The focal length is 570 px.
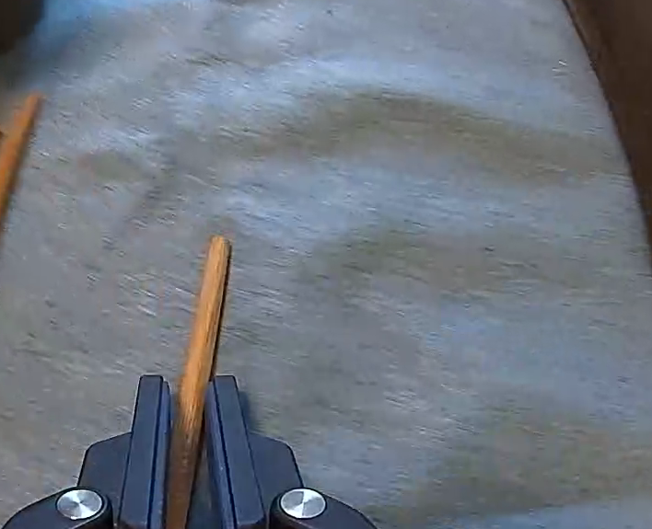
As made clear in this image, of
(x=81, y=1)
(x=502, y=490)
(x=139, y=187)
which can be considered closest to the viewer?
(x=502, y=490)

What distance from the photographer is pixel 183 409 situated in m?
0.127

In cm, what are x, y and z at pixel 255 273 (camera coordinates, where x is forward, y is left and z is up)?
(14.5, 1.8, -0.2)

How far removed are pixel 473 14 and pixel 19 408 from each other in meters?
0.203

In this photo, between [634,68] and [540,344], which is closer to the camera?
[540,344]

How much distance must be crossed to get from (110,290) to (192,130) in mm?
55

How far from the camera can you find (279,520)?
0.074m

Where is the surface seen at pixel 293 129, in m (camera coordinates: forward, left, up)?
(0.165, 0.009, 0.040)

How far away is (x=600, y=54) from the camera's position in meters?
0.194

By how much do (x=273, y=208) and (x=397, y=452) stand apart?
7.2cm

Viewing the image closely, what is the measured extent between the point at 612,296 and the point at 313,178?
98 mm

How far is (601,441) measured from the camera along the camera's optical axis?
0.453 feet

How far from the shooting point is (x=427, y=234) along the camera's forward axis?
156mm

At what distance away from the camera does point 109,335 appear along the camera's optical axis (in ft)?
0.436

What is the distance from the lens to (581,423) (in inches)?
5.48

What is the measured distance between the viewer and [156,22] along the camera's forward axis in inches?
7.02

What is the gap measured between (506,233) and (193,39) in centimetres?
11.8

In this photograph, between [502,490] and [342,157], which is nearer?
[502,490]

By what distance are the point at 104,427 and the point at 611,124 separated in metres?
0.192

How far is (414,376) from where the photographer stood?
0.139 m

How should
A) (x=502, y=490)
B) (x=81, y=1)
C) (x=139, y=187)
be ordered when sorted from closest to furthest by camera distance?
(x=502, y=490) → (x=139, y=187) → (x=81, y=1)

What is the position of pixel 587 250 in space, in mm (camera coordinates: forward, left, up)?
(162, -82, 4)
